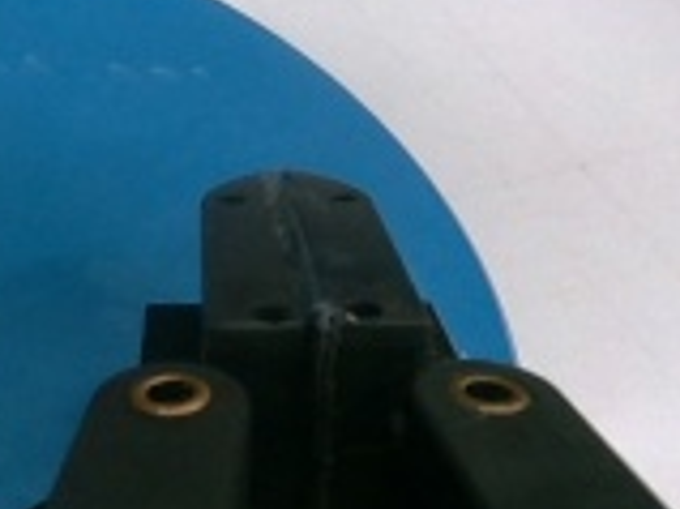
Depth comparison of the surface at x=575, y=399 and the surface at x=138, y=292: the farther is the surface at x=575, y=399.
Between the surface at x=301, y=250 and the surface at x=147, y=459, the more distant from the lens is the surface at x=301, y=250.
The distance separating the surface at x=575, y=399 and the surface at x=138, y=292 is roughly 95 mm.
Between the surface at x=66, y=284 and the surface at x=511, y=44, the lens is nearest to the surface at x=66, y=284.
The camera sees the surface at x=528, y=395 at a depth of 76 mm.
